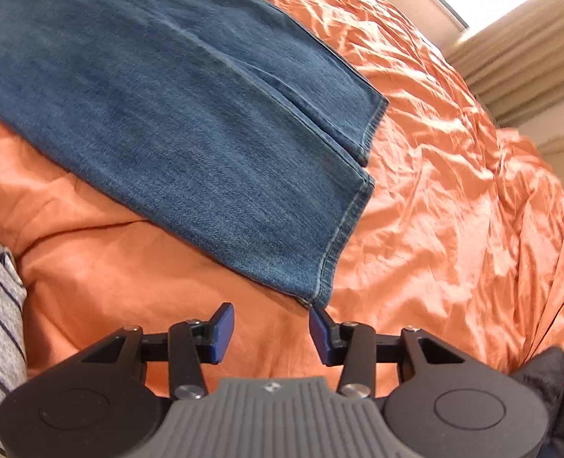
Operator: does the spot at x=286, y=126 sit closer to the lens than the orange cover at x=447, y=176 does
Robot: Yes
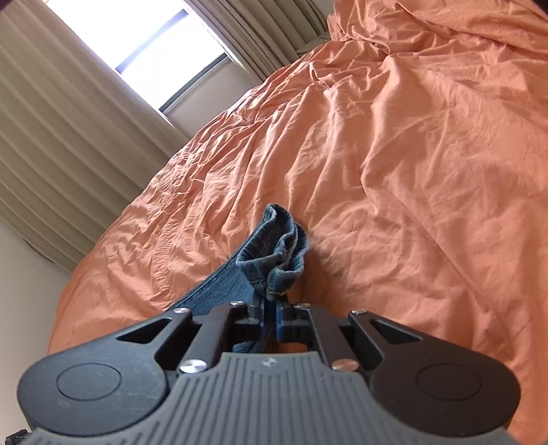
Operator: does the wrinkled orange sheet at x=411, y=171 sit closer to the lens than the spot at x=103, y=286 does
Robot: Yes
